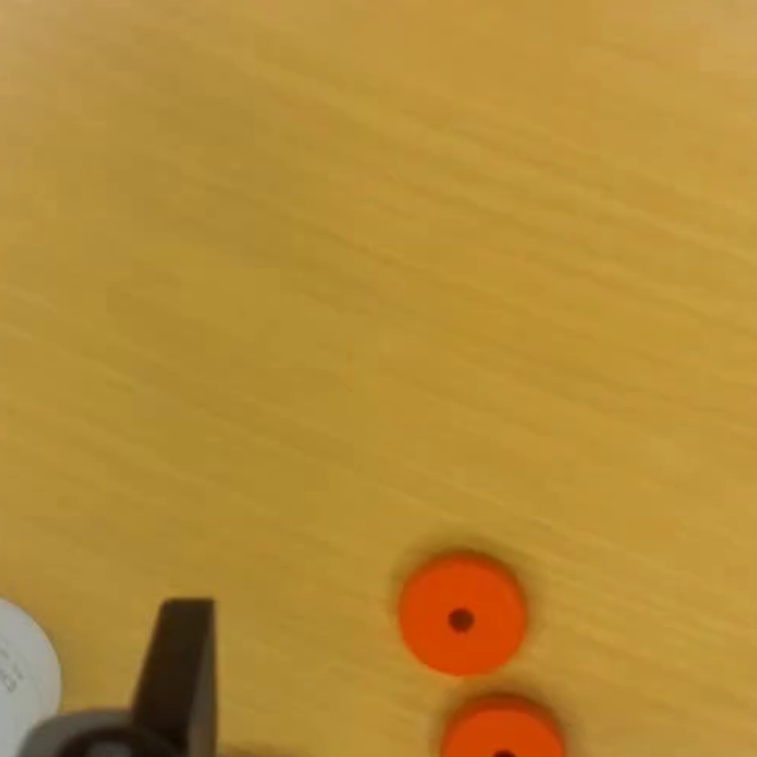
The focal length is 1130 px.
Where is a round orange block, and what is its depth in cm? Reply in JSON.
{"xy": [499, 739], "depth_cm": 33.7}
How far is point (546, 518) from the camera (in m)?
0.328
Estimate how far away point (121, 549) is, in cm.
35.2
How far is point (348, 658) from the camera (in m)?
0.350
